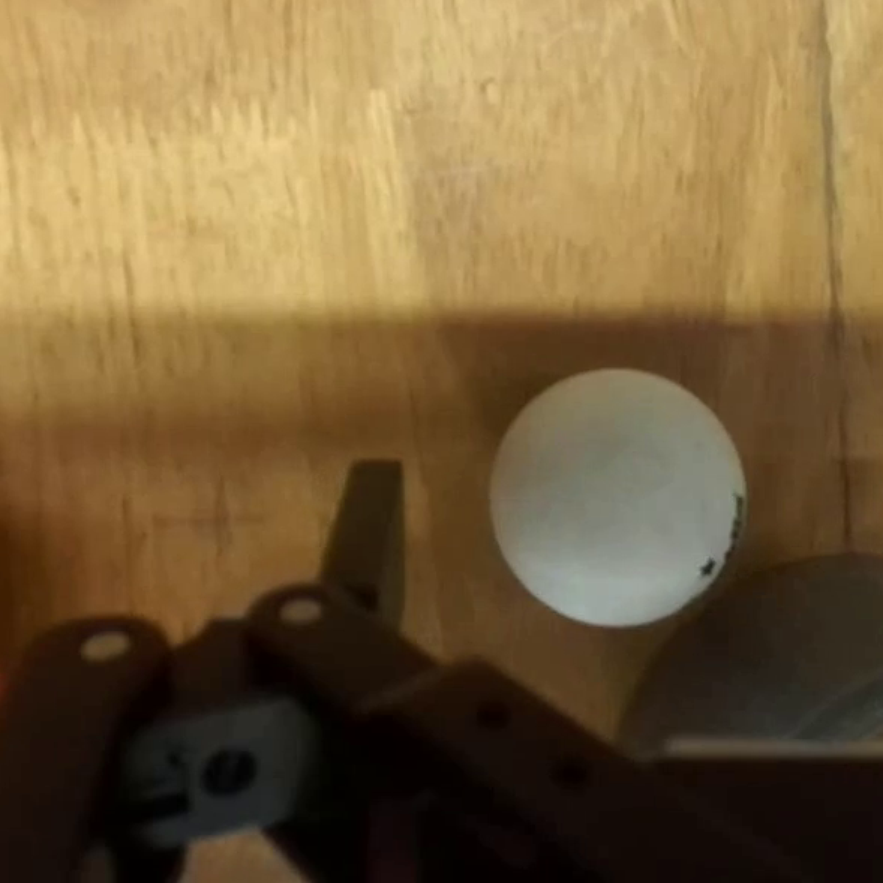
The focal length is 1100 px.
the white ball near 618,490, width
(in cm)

Maybe 3.7 cm.

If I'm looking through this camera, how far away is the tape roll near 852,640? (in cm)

Looks like 16.7 cm.

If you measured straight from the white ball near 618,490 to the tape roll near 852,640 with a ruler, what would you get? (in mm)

My estimate is 44 mm.

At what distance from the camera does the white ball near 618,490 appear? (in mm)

158 mm from the camera.

